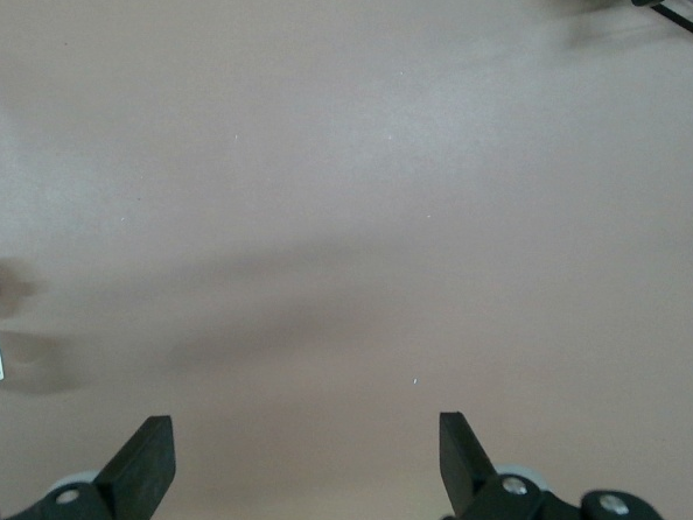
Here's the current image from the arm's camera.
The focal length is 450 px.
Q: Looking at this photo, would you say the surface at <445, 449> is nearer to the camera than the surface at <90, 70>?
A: Yes
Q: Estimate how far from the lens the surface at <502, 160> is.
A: 22.1 inches
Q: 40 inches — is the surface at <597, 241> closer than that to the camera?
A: Yes
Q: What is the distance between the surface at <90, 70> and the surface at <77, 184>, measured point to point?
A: 5.7 inches
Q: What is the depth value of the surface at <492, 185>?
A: 22.3 inches
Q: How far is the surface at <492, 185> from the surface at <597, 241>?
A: 6.0 inches
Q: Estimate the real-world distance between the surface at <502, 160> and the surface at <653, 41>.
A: 8.5 inches
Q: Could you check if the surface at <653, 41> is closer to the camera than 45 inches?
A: Yes
